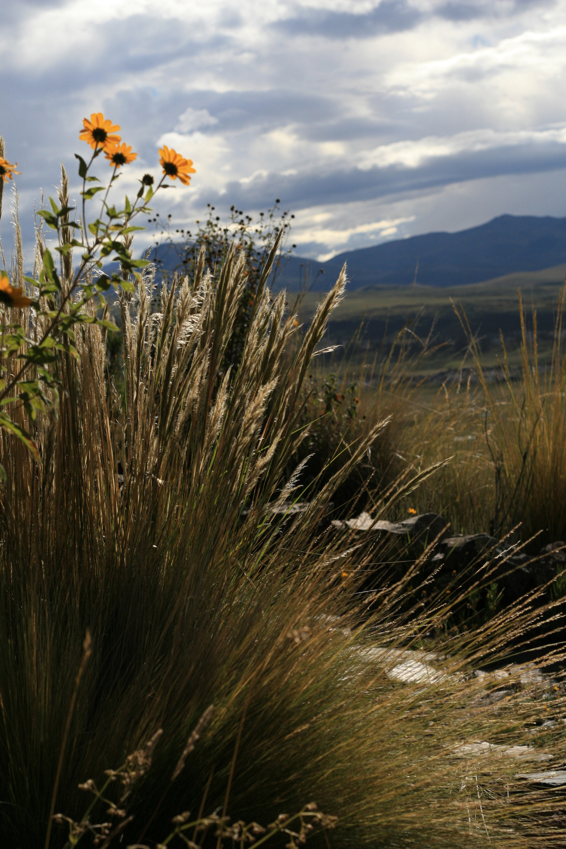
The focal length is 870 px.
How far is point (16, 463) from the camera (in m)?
1.860
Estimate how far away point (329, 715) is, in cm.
158.0
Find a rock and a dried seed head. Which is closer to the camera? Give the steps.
Rock: pixel (397, 528), depth ≈ 310.0 cm
Dried seed head: pixel (192, 741), depth ≈ 119.9 cm
Depths: 119.9 < 310.0
Closer to the camera: dried seed head
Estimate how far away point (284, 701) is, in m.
1.534
